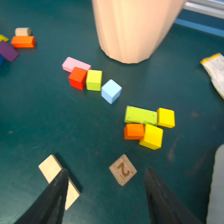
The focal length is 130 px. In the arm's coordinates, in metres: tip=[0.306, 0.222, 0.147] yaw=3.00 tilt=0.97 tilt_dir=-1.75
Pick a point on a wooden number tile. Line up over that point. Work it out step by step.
Wooden number tile: at (123, 169)
Going straight down, the gripper lands at: (100, 178)
Gap right in the image ≈ 0.035 m
Gap up in the image ≈ 0.012 m
Image right, in the arm's axes = (cos(yaw), sin(yaw)) = (cos(3.00), sin(3.00)) = (-0.990, 0.141)
Image up, in the arm's axes = (-sin(yaw), cos(yaw)) = (-0.141, -0.990)
Move = gap right · image right + gap up · image up = 0.035 · (-0.990, 0.141) + 0.012 · (-0.141, -0.990) = (-0.036, -0.007) m
Goal = tip + move = (0.306, 0.222) + (-0.036, -0.007) = (0.270, 0.215) m
Length of the move = √((-0.036)² + (-0.007)²) = 0.037 m
Lined up to begin with (within 0.02 m)? 0.037 ≥ 0.02, so no
